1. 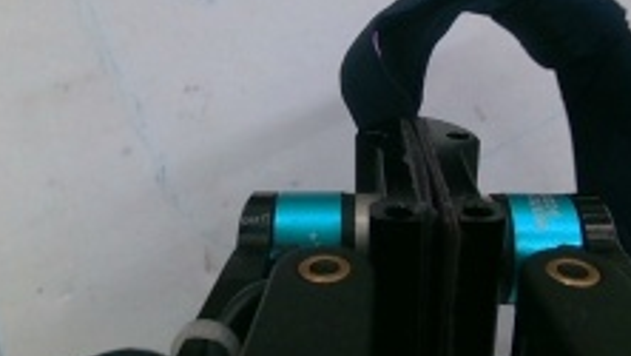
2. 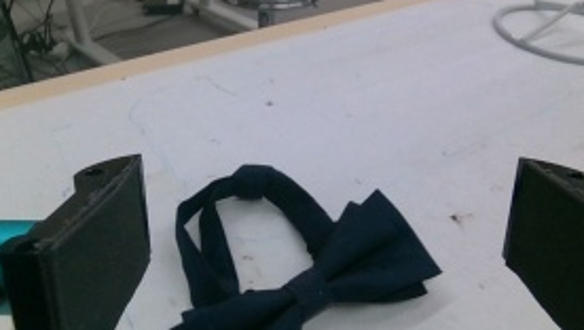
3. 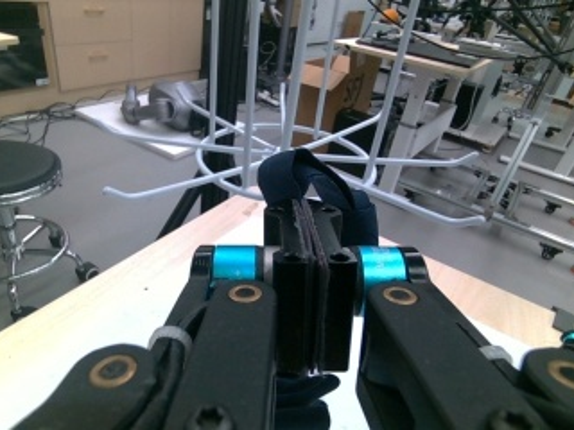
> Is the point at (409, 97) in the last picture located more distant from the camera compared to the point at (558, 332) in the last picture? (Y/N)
Y
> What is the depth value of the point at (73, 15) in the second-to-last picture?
62.5 inches
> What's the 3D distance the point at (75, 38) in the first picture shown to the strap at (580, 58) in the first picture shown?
6.0 inches
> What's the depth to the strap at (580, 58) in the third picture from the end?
4.1 inches
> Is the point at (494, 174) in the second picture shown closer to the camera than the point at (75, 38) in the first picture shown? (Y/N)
N
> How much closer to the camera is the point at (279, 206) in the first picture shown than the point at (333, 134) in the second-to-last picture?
8.7 inches
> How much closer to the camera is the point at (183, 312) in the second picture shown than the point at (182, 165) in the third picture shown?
72.0 inches
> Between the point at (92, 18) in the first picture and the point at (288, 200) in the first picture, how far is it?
5.3 inches
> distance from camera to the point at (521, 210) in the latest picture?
89.4 inches
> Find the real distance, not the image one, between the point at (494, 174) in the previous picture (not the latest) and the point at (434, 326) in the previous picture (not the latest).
4.7 inches
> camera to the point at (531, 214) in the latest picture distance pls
88.5 inches
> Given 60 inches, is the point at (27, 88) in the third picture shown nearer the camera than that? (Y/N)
N
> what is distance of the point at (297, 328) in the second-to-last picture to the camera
7.3 inches
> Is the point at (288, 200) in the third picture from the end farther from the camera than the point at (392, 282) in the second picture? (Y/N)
N
